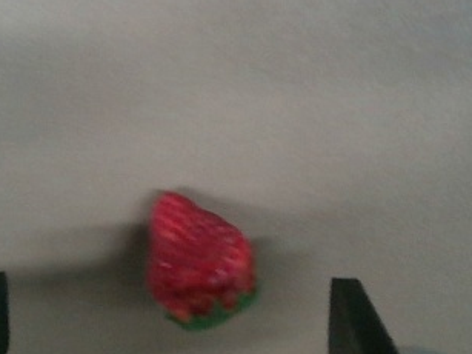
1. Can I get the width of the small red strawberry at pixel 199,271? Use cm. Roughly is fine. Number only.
3
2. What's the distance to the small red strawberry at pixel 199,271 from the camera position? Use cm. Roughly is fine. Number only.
16
